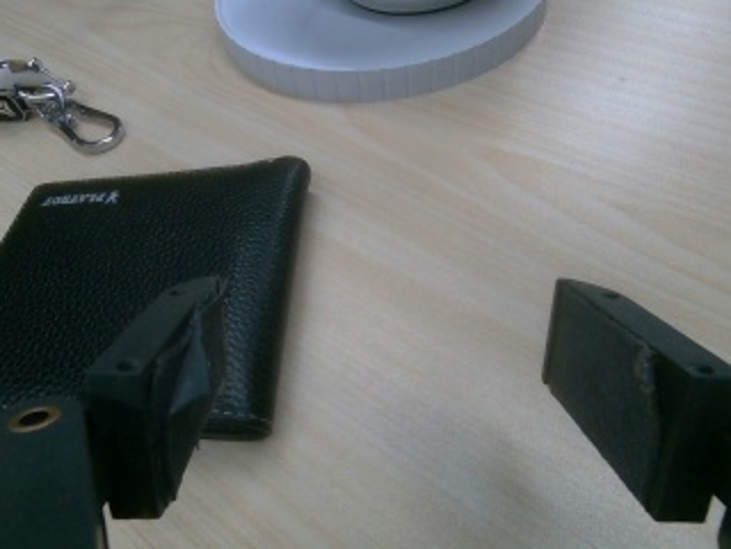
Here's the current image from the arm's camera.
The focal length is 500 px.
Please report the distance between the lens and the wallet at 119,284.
15.9 cm.
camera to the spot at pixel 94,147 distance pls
21.6 cm.
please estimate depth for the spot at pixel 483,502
13.1 cm.
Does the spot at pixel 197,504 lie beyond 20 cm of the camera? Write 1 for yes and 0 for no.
0
